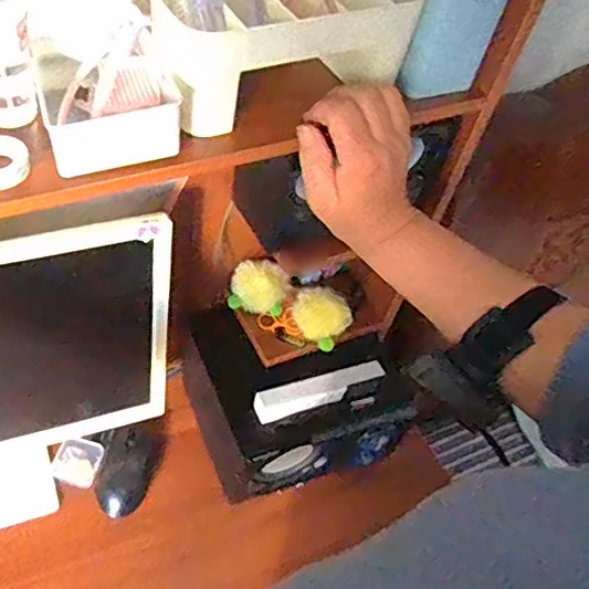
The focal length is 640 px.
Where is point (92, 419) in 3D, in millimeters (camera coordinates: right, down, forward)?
(-246, 151, 755)

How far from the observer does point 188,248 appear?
29.67 inches

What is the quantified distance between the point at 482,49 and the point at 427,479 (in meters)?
0.523

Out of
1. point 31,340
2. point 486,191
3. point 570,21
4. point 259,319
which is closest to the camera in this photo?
point 31,340

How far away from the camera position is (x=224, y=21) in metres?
0.440

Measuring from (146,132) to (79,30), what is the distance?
126mm

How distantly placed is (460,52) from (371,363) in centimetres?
35.2

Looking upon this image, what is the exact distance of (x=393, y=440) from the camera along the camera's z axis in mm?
801

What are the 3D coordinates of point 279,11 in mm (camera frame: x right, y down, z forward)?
(-12, -203, 457)

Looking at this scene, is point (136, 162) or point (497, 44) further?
point (497, 44)

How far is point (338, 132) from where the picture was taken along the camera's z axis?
48.7cm

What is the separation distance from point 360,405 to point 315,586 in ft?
1.441

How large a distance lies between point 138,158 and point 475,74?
0.996 feet

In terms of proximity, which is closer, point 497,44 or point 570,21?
point 497,44

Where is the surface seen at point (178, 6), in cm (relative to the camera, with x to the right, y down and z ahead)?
(-8.4, -20.9, 44.9)

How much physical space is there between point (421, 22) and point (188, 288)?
404mm

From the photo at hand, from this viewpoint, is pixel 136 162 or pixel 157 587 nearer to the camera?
pixel 136 162

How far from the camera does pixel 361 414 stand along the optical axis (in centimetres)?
77.6

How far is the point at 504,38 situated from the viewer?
547mm

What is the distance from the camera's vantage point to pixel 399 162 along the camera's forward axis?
511 mm

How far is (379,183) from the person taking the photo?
503mm

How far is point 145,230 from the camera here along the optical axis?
0.557 m

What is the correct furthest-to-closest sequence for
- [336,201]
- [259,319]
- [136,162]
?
[259,319] → [336,201] → [136,162]
